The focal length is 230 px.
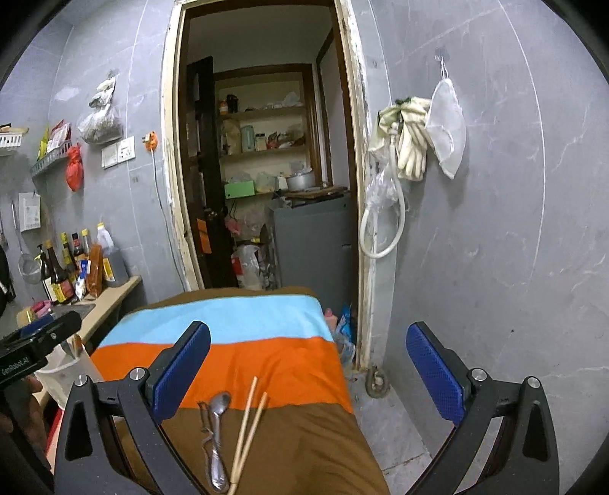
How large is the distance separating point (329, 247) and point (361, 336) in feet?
1.670

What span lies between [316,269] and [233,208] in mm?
1095

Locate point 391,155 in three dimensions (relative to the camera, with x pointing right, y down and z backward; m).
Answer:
(0.261, -0.314, -0.643)

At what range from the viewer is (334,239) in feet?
4.213

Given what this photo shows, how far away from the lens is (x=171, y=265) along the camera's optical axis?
2.629 ft

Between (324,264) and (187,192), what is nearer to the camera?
(187,192)

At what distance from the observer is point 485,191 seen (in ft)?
1.361

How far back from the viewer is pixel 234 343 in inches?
16.28

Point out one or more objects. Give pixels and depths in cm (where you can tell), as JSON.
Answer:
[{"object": "desk", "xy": [304, 449], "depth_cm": 21.3}, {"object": "steel spoon", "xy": [216, 412], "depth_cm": 26.0}, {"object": "cloth", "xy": [228, 324], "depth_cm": 46.5}, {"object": "basket", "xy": [67, 377]}]

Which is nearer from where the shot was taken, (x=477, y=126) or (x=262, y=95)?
(x=477, y=126)

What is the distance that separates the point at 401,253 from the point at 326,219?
0.487m

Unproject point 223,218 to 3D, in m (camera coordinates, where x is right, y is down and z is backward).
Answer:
(-0.610, -0.280, -1.642)

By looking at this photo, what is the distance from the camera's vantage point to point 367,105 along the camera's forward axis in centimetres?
72.2

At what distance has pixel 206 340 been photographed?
0.103 metres

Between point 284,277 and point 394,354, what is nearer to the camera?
point 394,354

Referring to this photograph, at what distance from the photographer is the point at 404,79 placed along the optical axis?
586mm

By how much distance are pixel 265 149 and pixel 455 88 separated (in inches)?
67.87

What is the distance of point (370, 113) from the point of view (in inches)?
28.90
